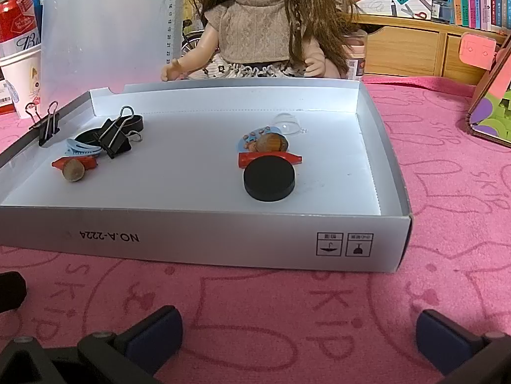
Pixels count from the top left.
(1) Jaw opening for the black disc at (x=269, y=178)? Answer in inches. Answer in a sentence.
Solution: Edge to edge, the black disc at (x=269, y=178) spans 1.3 in.
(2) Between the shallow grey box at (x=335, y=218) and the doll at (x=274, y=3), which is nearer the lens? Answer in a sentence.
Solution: Weighing the doll at (x=274, y=3) against the shallow grey box at (x=335, y=218) for camera distance, the nearer is the shallow grey box.
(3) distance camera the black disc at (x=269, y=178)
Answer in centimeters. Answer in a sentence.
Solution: The z-distance from the camera to the black disc at (x=269, y=178) is 23.6 cm.
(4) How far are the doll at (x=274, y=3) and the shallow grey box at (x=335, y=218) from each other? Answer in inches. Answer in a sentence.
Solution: As the crow flies, the doll at (x=274, y=3) to the shallow grey box at (x=335, y=218) is 12.2 in.
